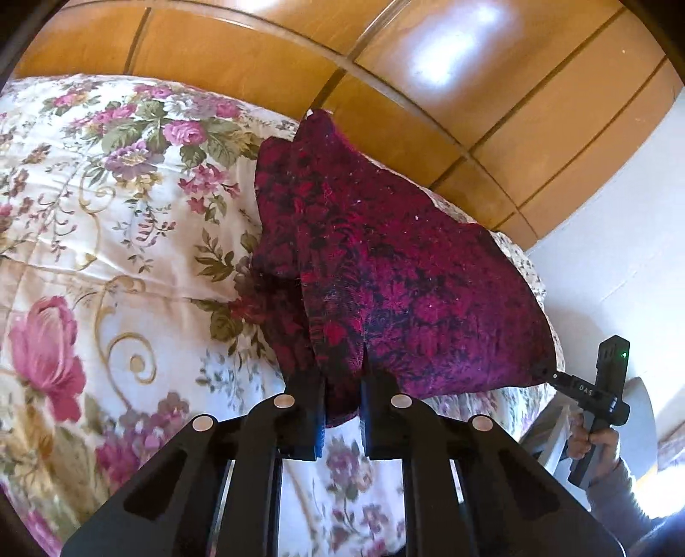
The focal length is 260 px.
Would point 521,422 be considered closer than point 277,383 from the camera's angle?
No

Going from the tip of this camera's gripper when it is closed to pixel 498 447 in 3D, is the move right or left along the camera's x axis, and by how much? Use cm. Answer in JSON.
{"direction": "right", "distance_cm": 4.2}

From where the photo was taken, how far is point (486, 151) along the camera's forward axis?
1.836ft

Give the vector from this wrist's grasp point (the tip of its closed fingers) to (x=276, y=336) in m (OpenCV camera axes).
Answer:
(-0.039, -0.004, 0.024)

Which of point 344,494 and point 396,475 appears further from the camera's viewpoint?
point 396,475

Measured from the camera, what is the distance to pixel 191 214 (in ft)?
0.576

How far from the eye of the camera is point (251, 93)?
366 millimetres

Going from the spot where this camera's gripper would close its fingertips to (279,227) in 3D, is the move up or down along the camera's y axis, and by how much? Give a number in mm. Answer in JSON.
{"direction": "up", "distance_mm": 72}

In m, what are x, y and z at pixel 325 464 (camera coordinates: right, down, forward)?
(-0.010, 0.106, 0.132)

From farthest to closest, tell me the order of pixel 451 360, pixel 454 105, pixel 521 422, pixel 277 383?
pixel 454 105 → pixel 521 422 → pixel 451 360 → pixel 277 383

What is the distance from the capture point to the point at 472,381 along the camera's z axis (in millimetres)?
201

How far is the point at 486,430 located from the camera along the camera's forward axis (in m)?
0.059

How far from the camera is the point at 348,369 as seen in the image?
0.330 feet

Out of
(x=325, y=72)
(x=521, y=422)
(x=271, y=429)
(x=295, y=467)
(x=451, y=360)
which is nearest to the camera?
(x=271, y=429)

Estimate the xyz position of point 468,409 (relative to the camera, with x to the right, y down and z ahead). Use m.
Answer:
(0.137, 0.133, 0.239)

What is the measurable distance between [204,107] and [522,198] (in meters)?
0.952

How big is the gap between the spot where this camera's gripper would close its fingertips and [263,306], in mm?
67

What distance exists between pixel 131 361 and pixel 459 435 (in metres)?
0.150

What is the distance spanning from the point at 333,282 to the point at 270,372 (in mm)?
72

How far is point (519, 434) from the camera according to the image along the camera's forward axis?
28.1 cm

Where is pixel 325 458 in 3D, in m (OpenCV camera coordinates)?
(-0.009, 0.104, 0.134)

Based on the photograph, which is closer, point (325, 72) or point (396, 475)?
point (396, 475)

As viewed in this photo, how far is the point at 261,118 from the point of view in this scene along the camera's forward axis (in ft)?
1.014

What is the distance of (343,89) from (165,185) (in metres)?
0.396

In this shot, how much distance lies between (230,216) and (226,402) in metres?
0.144

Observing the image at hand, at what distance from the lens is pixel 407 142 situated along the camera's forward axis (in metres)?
0.524

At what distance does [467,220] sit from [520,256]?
37.3 cm
